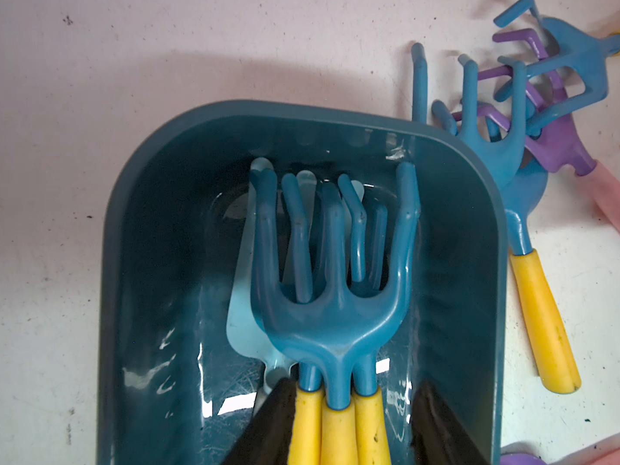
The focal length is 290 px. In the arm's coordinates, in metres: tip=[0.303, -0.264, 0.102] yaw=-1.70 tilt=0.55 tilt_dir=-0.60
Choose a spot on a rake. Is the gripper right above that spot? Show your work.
Rake: at (331, 323)
Going straight down, the gripper lands at: (325, 343)
Offset right in the image ≈ 0.003 m
Offset up in the image ≈ 0.009 m
Image right, in the arm's axes = (cos(yaw), sin(yaw)) = (cos(-1.70), sin(-1.70)) = (-0.129, -0.992)
Image up, in the arm's axes = (-sin(yaw), cos(yaw)) = (0.992, -0.129)
Move = offset right · image right + offset up · image up = 0.003 · (-0.129, -0.992) + 0.009 · (0.992, -0.129) = (0.009, -0.004) m
Goal = tip + move = (0.303, -0.264) + (0.009, -0.004) = (0.312, -0.268) m
Distance to move = √(0.009² + (-0.004)²) = 0.010 m
Lined up (within 0.02 m)? 0.010 < 0.02, so yes
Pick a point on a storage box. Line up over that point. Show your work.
Storage box: at (146, 291)
Going straight down, the gripper lands at: (325, 343)
Offset right in the image ≈ -0.073 m
Offset up in the image ≈ 0.029 m
Image right, in the arm's axes = (cos(yaw), sin(yaw)) = (cos(-1.70), sin(-1.70)) = (-0.129, -0.992)
Image up, in the arm's axes = (-sin(yaw), cos(yaw)) = (0.992, -0.129)
Move = offset right · image right + offset up · image up = -0.073 · (-0.129, -0.992) + 0.029 · (0.992, -0.129) = (0.038, 0.069) m
Goal = tip + move = (0.303, -0.264) + (0.038, 0.069) = (0.341, -0.195) m
Distance to move = √(0.038² + 0.069²) = 0.079 m
Lined up before the move (within 0.02 m)? 0.079 ≥ 0.02, so no
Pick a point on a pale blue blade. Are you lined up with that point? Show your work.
Pale blue blade: at (245, 331)
Going straight down, the gripper lands at: (325, 343)
Offset right in the image ≈ -0.039 m
Offset up in the image ≈ -0.002 m
Image right, in the arm's axes = (cos(yaw), sin(yaw)) = (cos(-1.70), sin(-1.70)) = (-0.129, -0.992)
Image up, in the arm's axes = (-sin(yaw), cos(yaw)) = (0.992, -0.129)
Move = offset right · image right + offset up · image up = -0.039 · (-0.129, -0.992) + (-0.002) · (0.992, -0.129) = (0.003, 0.039) m
Goal = tip + move = (0.303, -0.264) + (0.003, 0.039) = (0.306, -0.225) m
Distance to move = √(0.003² + 0.039²) = 0.039 m
Lined up (within 0.02 m)? 0.039 ≥ 0.02, so no
